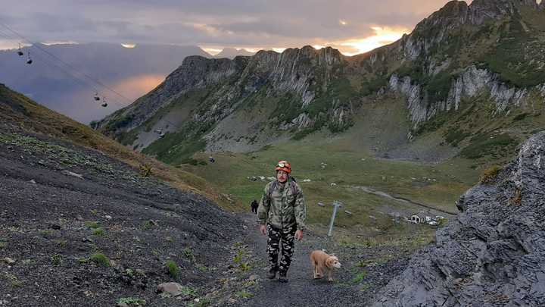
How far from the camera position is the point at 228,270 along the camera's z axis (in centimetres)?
1792

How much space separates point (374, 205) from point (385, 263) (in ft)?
191

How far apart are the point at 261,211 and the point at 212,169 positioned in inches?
2602

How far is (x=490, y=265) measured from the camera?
25.3ft

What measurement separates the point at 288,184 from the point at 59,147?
28634mm

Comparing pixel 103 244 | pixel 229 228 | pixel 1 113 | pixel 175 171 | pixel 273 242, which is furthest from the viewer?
pixel 175 171

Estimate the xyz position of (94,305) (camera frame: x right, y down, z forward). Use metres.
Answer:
(-5.03, 4.30, 10.91)

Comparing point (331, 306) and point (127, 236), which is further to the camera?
point (127, 236)

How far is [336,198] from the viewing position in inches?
2790

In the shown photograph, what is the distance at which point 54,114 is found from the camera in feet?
173

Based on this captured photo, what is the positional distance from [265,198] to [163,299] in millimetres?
4755

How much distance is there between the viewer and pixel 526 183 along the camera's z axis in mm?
8352

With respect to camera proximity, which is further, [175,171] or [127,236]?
[175,171]

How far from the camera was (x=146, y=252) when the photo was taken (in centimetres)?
1612

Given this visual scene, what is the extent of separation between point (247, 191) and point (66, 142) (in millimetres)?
31580

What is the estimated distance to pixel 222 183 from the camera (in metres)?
72.2

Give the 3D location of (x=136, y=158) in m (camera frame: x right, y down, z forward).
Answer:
(-15.97, 0.62, 45.38)

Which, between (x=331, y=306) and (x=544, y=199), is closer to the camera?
(x=544, y=199)

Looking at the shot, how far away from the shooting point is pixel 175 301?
1274cm

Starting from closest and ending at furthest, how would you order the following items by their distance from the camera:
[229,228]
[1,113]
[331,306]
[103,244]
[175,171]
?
[331,306] < [103,244] < [229,228] < [1,113] < [175,171]

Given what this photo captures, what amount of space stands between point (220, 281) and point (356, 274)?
542cm

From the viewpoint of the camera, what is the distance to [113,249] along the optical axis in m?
15.2

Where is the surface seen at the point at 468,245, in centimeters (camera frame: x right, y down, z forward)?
(449, 210, 885)
